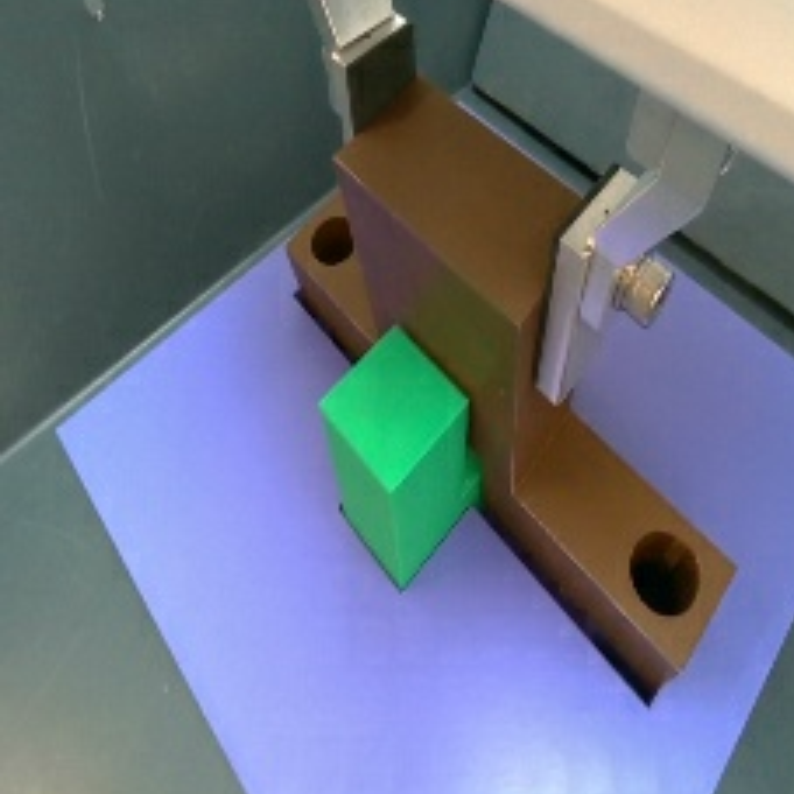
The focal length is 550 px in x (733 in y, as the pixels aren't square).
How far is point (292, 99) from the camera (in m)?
0.314
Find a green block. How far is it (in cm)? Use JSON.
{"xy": [407, 445], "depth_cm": 14.7}
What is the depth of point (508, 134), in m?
0.379
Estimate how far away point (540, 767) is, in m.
0.161
